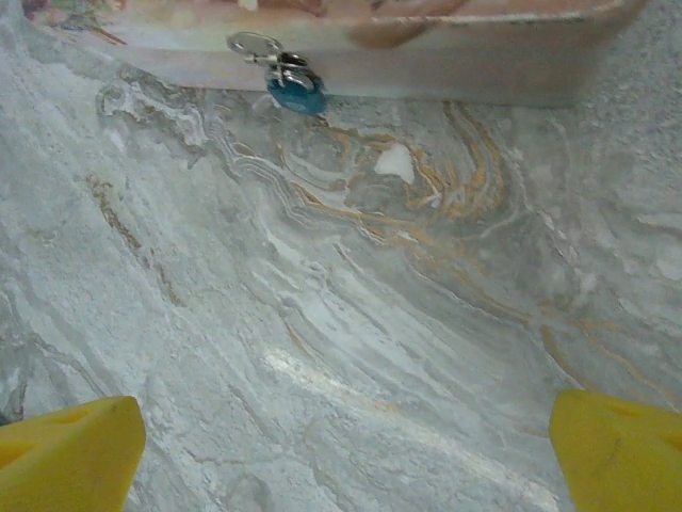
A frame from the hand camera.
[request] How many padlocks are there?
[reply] One.
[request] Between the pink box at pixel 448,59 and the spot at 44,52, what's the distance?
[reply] The pink box at pixel 448,59 and the spot at 44,52 sit about 32.2 cm from each other.
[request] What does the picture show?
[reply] A box fastened with a small blue padlock sits on a grey marble-patterned surface, with two yellow gripper fingers at the bottom corners.
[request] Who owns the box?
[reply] Can't tell from the photo.
